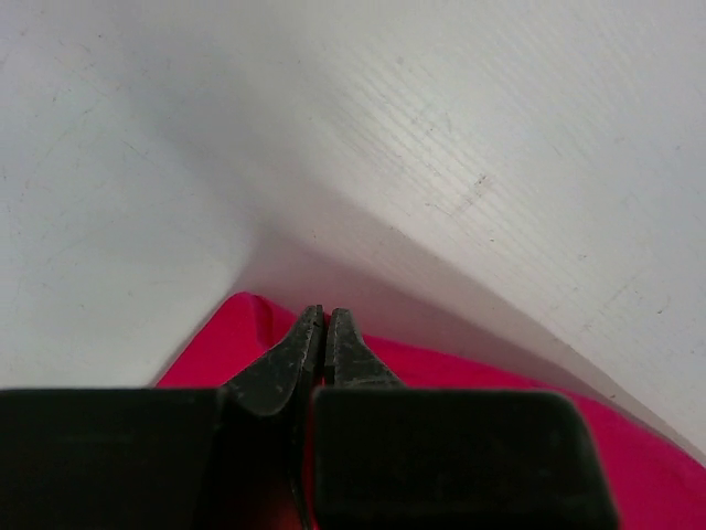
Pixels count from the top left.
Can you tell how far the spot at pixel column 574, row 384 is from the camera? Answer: 26.6 centimeters.
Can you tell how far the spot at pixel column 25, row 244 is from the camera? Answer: 20.1 centimeters.
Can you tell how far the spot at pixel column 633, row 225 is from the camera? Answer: 22.5 centimeters.
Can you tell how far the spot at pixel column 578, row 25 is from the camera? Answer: 18.3 centimeters.
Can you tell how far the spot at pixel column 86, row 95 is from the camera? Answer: 17.8 centimeters.
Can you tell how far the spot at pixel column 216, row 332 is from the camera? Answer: 22.6 centimeters.
